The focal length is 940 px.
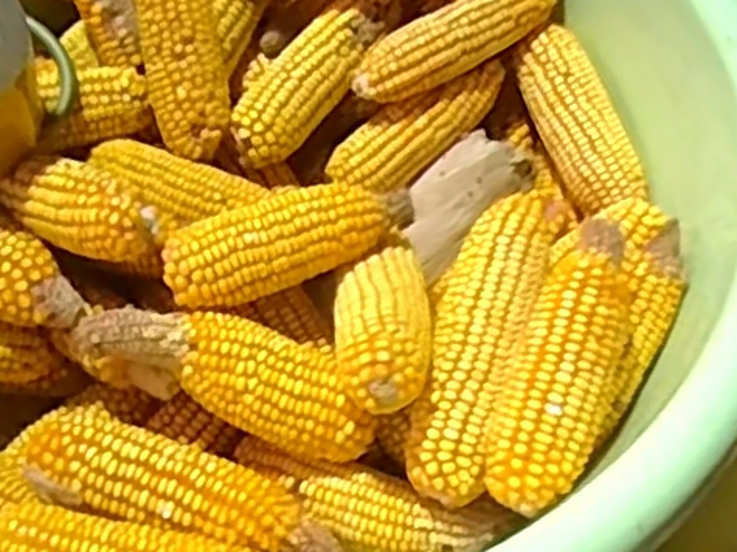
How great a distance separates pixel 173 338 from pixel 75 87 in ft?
0.574

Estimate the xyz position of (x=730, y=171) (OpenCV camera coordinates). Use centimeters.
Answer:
(19.1, -5.5, 50.2)

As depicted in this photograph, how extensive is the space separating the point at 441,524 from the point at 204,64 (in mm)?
286

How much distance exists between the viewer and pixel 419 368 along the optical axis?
42.9cm

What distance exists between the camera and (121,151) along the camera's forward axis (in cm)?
55.0

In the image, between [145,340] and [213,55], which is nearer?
[145,340]

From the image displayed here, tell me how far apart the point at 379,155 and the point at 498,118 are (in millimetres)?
118

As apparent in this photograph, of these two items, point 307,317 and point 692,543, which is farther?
point 692,543

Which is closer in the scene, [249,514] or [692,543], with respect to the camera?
[249,514]

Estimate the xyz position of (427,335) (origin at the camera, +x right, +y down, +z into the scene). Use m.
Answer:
(0.029, 0.029, 0.459)

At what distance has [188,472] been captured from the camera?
1.474ft

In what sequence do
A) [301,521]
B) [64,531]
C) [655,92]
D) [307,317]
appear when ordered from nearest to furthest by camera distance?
[64,531] → [301,521] → [307,317] → [655,92]

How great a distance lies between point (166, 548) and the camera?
16.63 inches

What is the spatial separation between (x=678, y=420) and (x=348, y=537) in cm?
17.5

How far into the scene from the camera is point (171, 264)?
0.464 metres

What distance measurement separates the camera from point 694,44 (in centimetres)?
53.5

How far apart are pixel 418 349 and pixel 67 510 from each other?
0.175 meters

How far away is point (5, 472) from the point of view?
47.0cm

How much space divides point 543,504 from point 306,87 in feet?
0.919

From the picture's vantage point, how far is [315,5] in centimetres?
62.2

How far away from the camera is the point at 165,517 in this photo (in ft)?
1.446

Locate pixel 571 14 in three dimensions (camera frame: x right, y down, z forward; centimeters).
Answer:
(13.4, -17.3, 62.5)

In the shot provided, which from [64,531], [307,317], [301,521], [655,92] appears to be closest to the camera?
[64,531]
